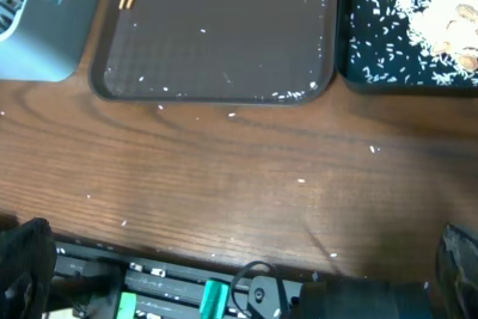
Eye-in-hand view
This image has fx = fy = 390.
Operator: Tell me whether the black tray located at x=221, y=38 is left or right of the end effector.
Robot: left
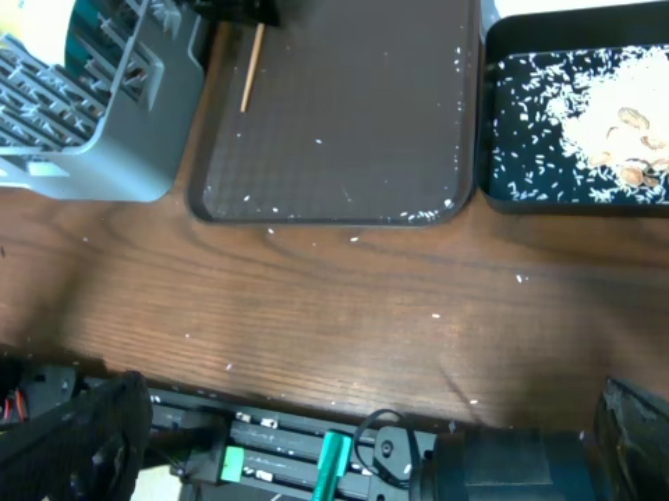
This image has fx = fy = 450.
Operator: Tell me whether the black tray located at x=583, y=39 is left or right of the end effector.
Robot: right
